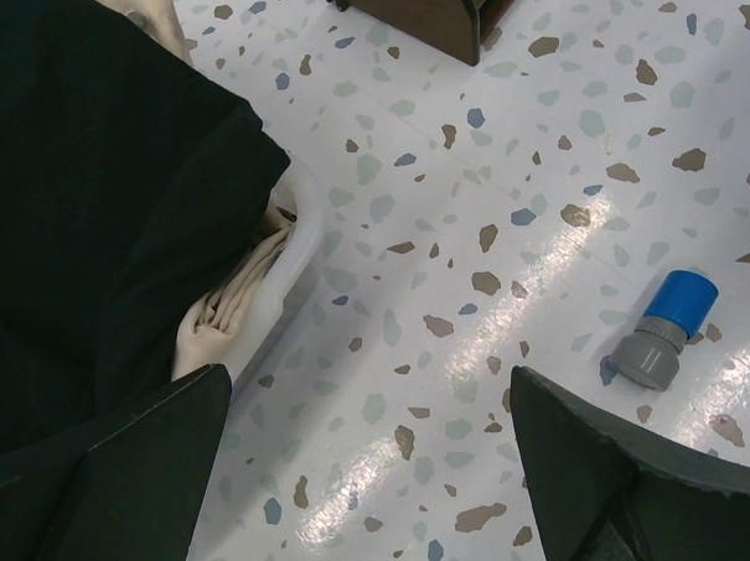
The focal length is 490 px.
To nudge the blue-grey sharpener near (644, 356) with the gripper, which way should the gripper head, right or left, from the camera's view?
Right

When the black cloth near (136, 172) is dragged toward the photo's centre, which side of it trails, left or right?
Left

